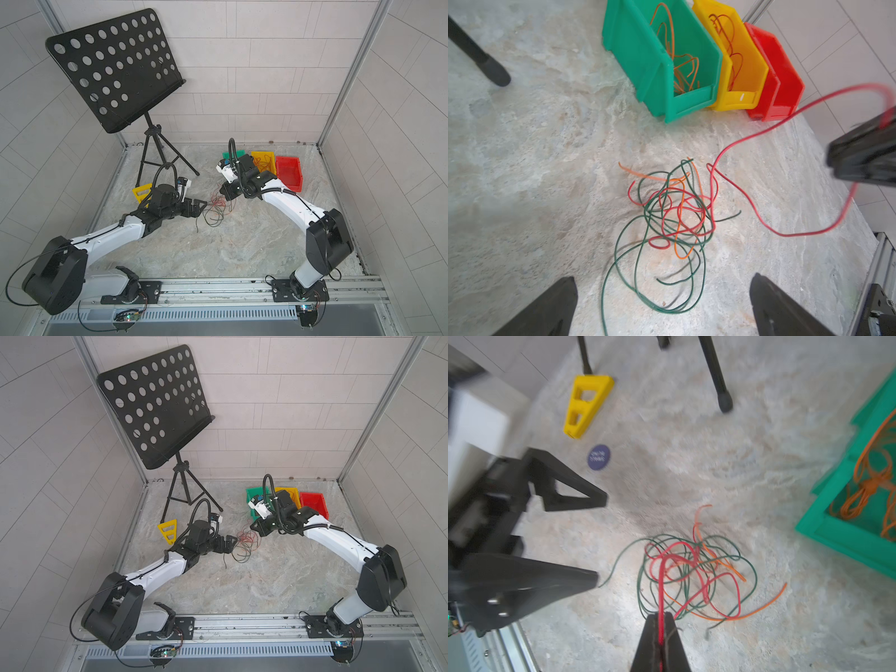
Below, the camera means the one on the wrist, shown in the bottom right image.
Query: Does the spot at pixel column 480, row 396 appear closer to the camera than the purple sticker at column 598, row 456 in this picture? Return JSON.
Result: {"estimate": true}
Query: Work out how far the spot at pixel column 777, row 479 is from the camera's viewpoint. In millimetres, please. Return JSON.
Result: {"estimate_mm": 260}
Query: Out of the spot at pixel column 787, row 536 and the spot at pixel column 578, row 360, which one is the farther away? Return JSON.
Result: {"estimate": "spot at pixel column 578, row 360"}
